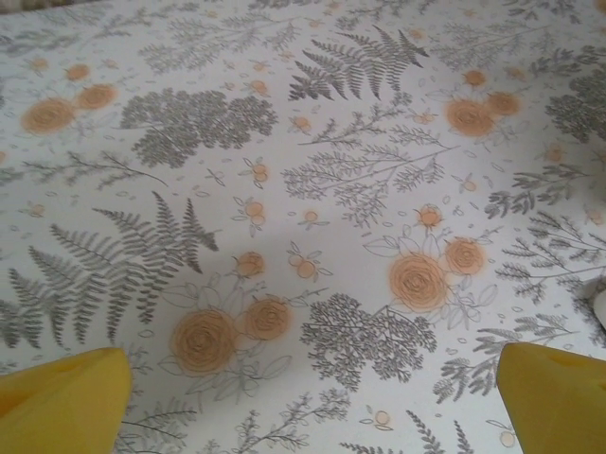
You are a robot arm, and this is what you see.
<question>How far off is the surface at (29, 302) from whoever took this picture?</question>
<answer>235 mm.</answer>
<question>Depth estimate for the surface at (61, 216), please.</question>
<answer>265 mm.</answer>
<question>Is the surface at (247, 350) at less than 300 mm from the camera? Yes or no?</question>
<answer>Yes.</answer>
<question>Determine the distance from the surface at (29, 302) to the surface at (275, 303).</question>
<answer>158 mm.</answer>
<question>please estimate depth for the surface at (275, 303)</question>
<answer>243 mm.</answer>
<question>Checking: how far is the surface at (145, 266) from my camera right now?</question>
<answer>251 mm.</answer>
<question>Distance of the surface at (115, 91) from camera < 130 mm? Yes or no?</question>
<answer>No.</answer>
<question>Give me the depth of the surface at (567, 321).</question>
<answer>248 mm.</answer>
